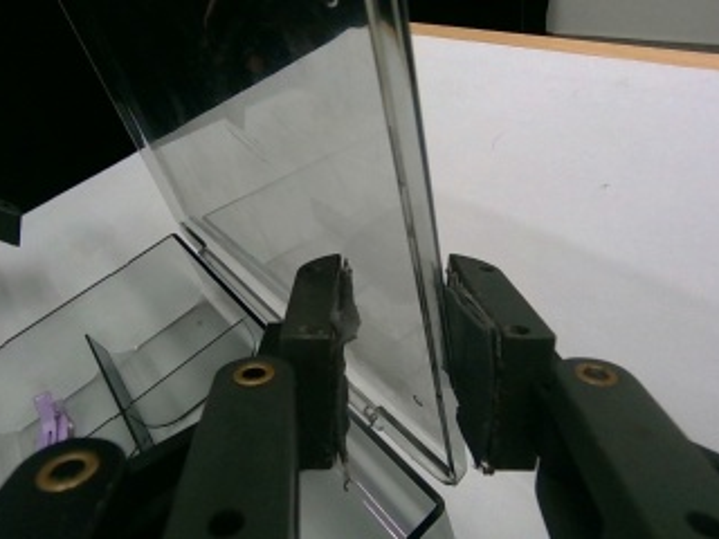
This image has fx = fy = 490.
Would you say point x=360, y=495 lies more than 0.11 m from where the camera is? Yes.
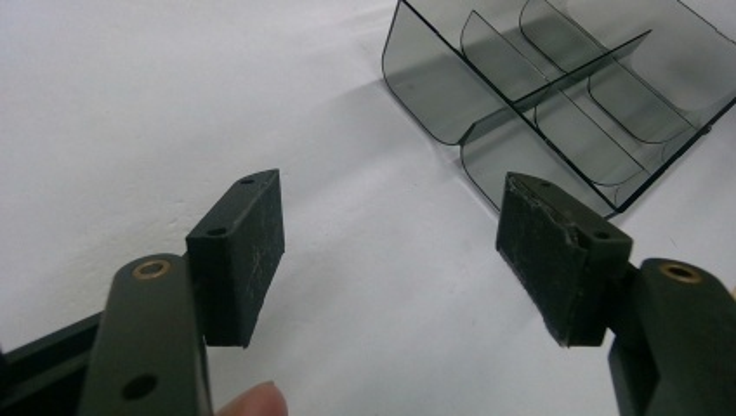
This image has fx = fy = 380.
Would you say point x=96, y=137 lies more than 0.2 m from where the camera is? No.
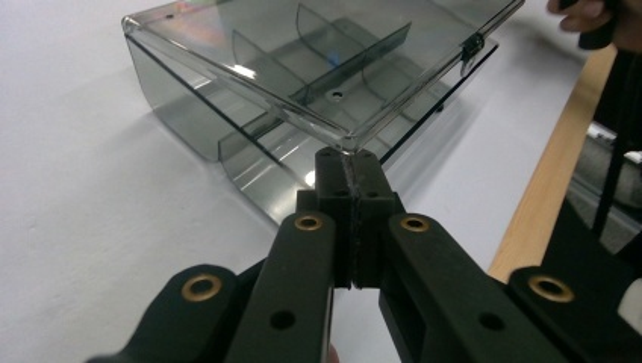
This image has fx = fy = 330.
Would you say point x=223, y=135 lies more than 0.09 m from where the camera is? Yes.
